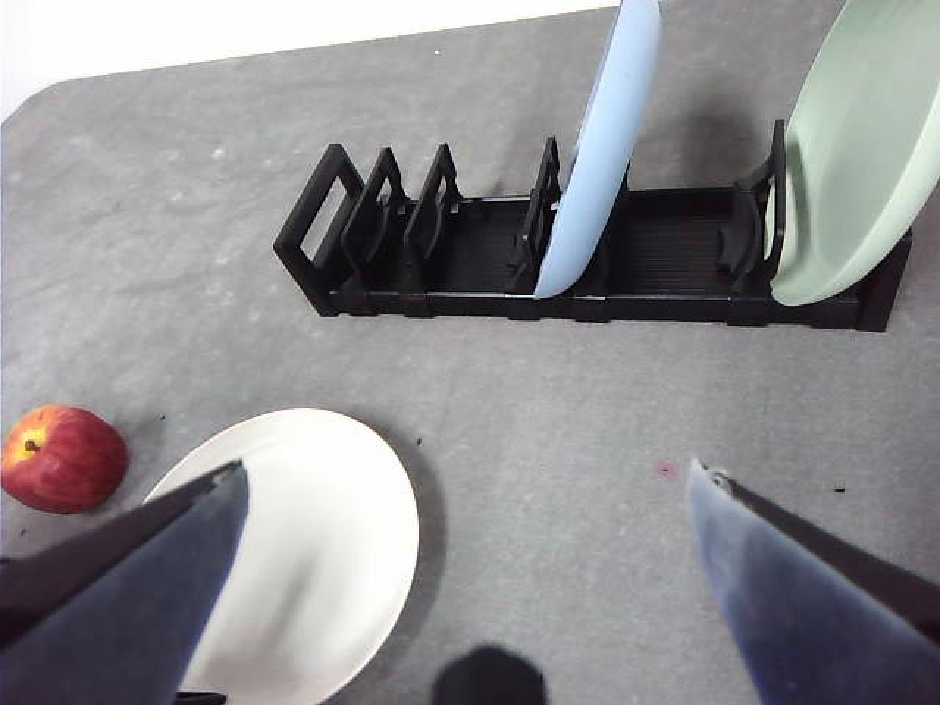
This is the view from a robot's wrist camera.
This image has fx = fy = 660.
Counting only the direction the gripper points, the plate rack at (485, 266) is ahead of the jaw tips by 38.2 cm.
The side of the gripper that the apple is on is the left.
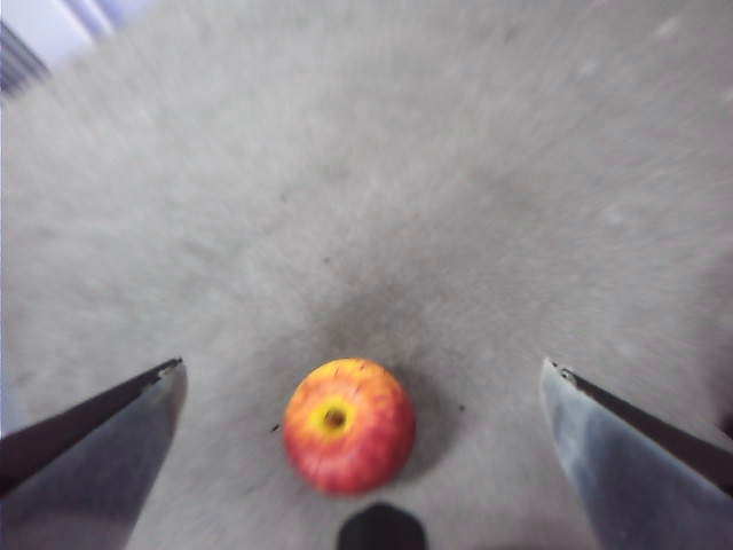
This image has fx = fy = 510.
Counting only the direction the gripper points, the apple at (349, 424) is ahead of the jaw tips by 10.4 cm.
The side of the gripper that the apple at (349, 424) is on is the left.
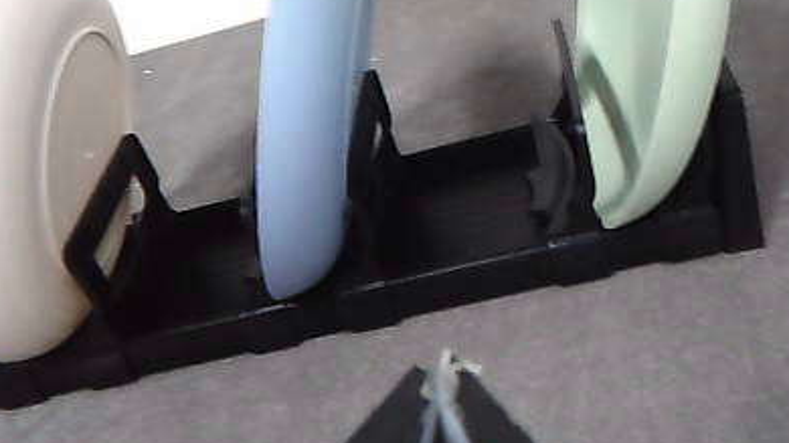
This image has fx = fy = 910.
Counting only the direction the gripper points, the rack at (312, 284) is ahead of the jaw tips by 24.1 cm.
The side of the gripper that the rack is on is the left.
